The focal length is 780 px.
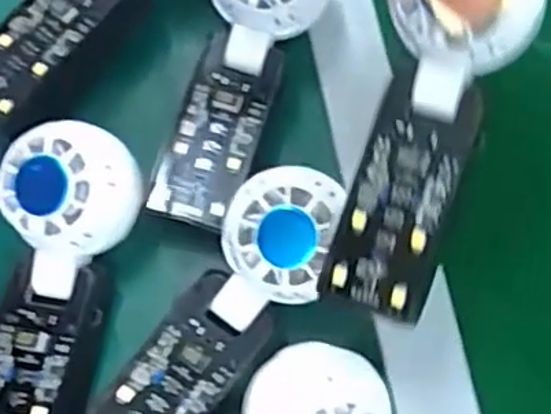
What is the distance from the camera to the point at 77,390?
363 millimetres

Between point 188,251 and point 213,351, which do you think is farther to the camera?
point 188,251

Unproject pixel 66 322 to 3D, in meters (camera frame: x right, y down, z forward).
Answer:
(-0.096, 0.054, 0.372)

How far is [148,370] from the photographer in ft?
1.19

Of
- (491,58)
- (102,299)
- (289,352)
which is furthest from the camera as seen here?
(102,299)

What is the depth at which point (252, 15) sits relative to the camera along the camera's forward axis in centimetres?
40.9

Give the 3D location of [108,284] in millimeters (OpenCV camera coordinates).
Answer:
(-79, 37, 384)

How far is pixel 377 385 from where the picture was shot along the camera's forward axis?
0.34 metres

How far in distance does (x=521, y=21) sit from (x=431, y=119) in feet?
0.19

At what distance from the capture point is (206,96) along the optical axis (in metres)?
0.41

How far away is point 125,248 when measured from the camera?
1.353 feet

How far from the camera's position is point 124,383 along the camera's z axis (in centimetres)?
36.0

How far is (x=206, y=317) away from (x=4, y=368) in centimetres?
9.4

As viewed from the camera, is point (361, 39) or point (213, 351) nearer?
point (213, 351)

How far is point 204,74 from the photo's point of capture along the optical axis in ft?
1.35

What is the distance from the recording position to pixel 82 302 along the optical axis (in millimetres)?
373

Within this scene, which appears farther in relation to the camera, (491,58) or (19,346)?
(19,346)

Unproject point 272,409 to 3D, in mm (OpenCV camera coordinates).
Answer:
(-1, 85, 327)

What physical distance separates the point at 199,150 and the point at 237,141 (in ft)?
0.07

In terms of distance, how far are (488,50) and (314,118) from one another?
15.6 cm

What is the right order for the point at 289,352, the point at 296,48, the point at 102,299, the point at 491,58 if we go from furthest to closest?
the point at 296,48
the point at 102,299
the point at 289,352
the point at 491,58

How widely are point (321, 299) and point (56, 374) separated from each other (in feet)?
0.41

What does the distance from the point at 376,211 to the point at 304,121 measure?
0.13 meters
